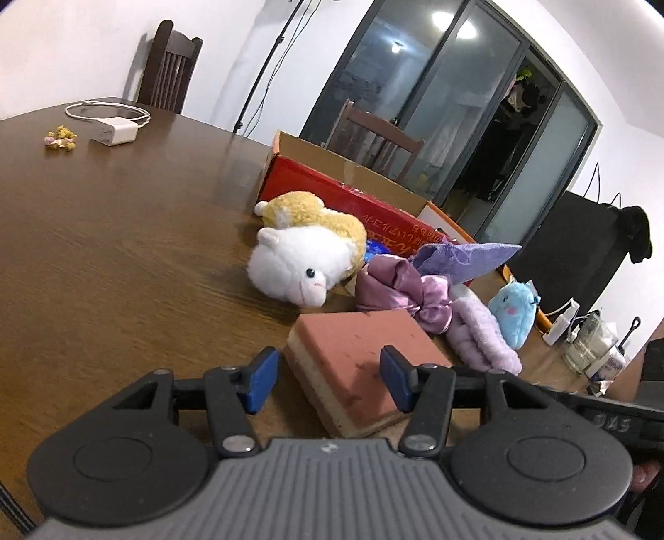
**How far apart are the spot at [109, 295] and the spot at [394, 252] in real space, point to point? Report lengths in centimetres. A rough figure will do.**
31

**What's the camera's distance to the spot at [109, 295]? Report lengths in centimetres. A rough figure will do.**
15

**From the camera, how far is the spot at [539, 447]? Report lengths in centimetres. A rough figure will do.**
5

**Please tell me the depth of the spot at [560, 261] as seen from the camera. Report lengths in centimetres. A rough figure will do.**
63

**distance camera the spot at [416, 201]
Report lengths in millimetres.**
583

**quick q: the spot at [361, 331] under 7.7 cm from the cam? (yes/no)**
No.

